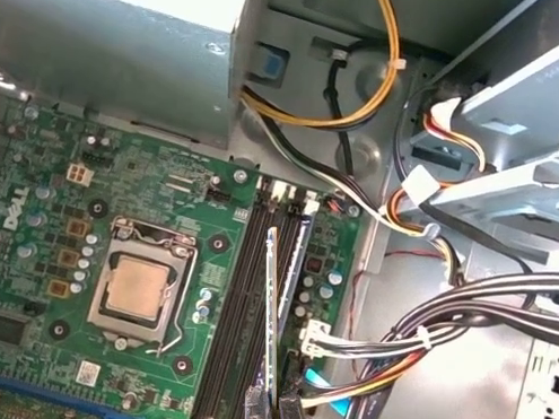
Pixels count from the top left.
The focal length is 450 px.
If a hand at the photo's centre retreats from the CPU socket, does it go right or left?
Right.

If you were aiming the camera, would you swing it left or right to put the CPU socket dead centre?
Left.

